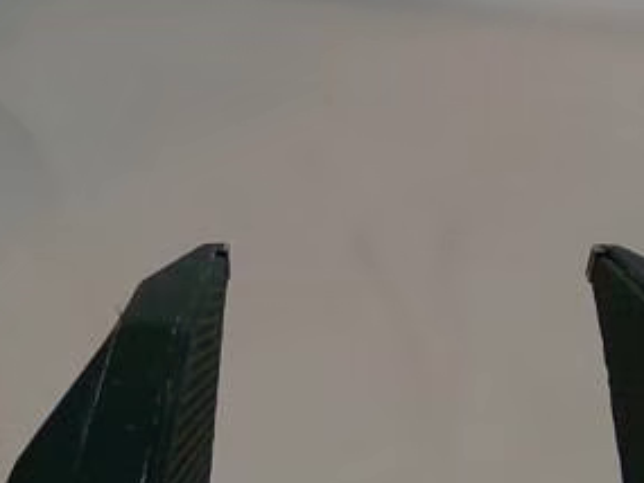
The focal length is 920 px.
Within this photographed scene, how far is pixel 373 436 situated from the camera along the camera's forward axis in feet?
1.72

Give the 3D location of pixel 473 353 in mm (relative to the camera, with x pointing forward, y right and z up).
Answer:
(569, 92, -67)

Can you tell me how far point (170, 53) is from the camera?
32.03 inches

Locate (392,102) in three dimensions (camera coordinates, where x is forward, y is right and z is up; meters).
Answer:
(0.770, 0.058, 0.118)

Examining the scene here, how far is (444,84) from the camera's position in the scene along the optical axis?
0.79 metres

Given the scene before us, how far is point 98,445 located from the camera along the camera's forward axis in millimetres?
75

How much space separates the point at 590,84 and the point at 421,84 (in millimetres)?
149

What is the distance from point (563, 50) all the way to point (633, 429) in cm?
78.4

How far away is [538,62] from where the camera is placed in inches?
32.18

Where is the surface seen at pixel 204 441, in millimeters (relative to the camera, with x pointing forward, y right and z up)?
(91, -11, -19)

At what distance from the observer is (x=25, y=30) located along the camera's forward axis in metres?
0.83

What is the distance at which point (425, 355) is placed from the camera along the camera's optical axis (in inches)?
22.40

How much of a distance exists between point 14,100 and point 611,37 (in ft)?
1.78

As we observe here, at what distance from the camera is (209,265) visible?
3.90 inches

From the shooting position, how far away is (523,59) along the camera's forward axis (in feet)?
2.69
